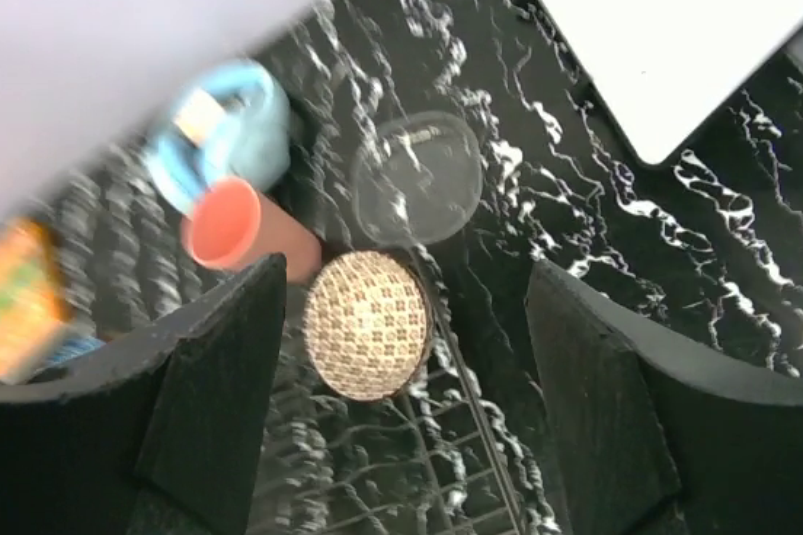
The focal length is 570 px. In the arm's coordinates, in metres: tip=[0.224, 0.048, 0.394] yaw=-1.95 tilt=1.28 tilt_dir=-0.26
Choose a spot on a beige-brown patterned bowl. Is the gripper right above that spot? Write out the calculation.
Beige-brown patterned bowl: pixel (368, 316)
Where the gripper would land: (582, 378)
Gap right in the image ≈ -0.166 m
Gap up in the image ≈ 0.054 m
Image right, in the arm's axes = (cos(yaw), sin(yaw)) = (cos(-1.95), sin(-1.95)) = (-0.370, -0.929)
Image up, in the arm's axes = (-sin(yaw), cos(yaw)) = (0.929, -0.370)
Move = gap right × image right + gap up × image up = -0.166 × (-0.370, -0.929) + 0.054 × (0.929, -0.370) = (0.112, 0.134) m
Goal = tip + move = (0.224, 0.048) + (0.112, 0.134) = (0.336, 0.182) m
Length of the move = √(0.112² + 0.134²) = 0.175 m
Lined up (within 0.02 m)? 0.175 ≥ 0.02, so no
